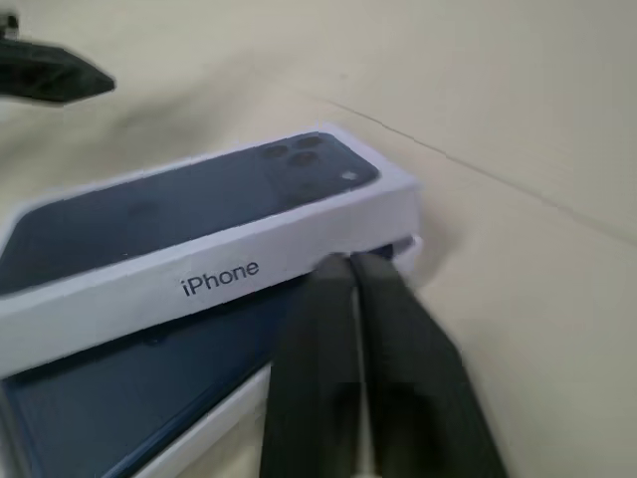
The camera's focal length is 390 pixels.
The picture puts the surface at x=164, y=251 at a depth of 12 cm.
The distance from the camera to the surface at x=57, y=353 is 11 cm.
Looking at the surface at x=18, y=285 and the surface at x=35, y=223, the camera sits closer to the surface at x=18, y=285.
